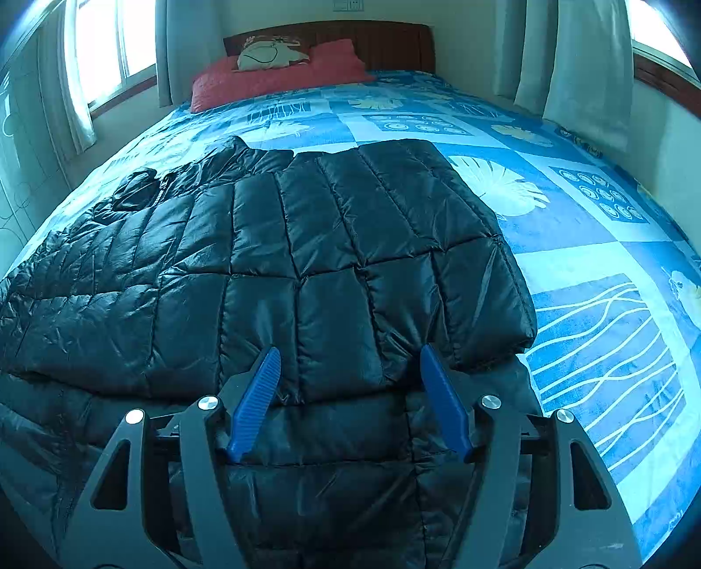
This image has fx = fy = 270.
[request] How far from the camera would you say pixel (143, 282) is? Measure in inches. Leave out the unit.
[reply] 5.2
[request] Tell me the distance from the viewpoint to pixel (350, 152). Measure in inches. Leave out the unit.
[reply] 8.4
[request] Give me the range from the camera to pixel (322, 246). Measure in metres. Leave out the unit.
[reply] 0.145
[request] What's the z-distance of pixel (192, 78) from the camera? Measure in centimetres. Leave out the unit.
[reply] 93.6
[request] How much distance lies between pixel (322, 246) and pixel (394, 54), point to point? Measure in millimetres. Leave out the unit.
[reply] 1529
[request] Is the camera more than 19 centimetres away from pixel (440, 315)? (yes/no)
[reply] No
